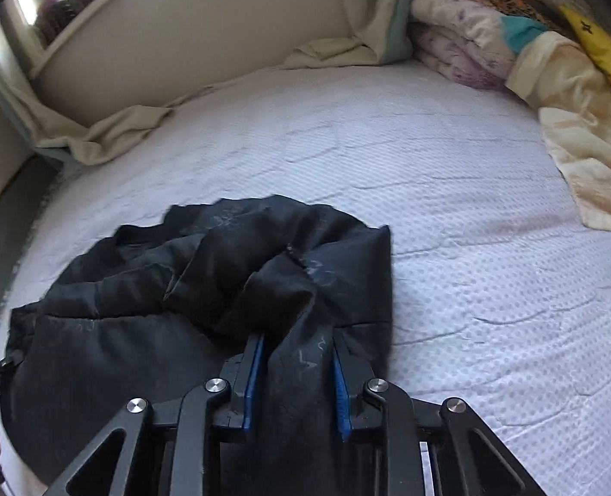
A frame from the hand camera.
### Does the cream sheet at (124, 130) lie beyond 0.3 m of the camera?
yes

### depth from camera for point (83, 150)
Use m. A rough figure will do.
approximately 0.57 m

### Find the distance between point (518, 260) and the camera. Use m. A rough figure will do.
approximately 0.16 m

### Which is nearer to the camera, would you say: point (306, 468) or point (414, 252)?
point (306, 468)

### Between the cream sheet at (124, 130) and point (156, 204), what's the distance? Use m. A rough figure will do.
approximately 0.49 m

### closer one? point (513, 259) / point (156, 204)
point (513, 259)

### Estimate the true distance between point (513, 259) and point (83, 150). Use m. A rough figure will do.
approximately 1.00 m

